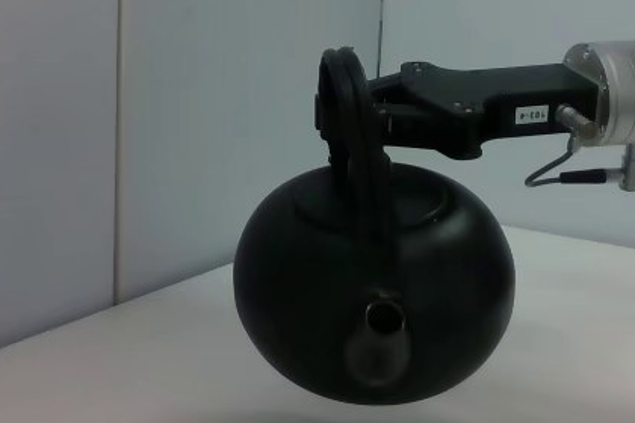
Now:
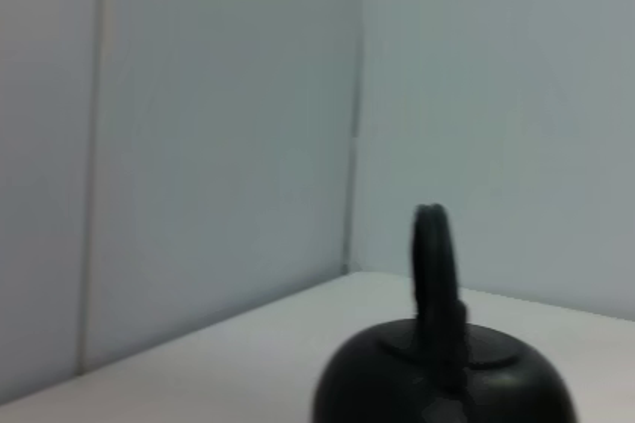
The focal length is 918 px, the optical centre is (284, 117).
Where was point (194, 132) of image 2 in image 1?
[216, 70]
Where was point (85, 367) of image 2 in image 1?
[119, 298]
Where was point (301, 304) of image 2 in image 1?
hidden
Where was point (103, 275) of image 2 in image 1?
[131, 211]
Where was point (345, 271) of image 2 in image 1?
hidden
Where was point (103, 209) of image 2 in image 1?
[129, 146]
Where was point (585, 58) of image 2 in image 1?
out of view
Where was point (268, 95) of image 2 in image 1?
[288, 34]
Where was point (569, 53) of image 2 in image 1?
out of view
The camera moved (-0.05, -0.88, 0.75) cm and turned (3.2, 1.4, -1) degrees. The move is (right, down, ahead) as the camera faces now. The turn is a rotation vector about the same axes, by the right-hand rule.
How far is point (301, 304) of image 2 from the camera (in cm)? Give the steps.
In image 1: hidden, so can't triangulate
Estimated depth ~ 86.4 cm
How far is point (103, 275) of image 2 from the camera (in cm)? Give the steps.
In image 1: (131, 211)
Lens distortion: small
With the camera's turn undone = (131, 211) rotated by (-3.2, -1.4, 1) degrees = (105, 261)
Parallax in y = 261 - 275 = -14 px
Pixels from centre = 261 - 117 = 144 px
Depth = (focal length * move down - pixels from centre * move ahead) / parallax = (918 * (-0.88) - 144 * 0.75) / (-14) = (-807.84 - 108) / (-14) = -915.84 / (-14) = 65.4 cm
